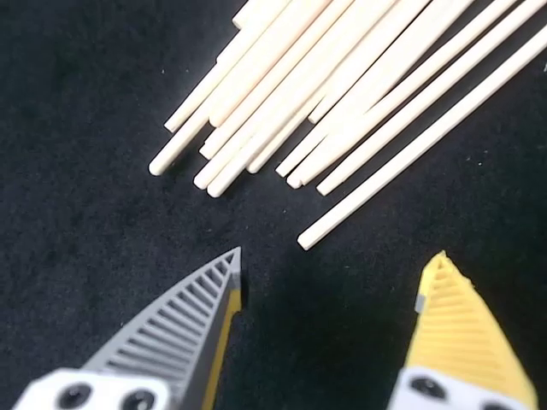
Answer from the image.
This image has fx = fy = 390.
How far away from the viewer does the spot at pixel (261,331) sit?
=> roughly 0.14 m
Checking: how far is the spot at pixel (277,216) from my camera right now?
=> roughly 0.15 m
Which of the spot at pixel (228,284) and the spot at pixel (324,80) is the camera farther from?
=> the spot at pixel (324,80)
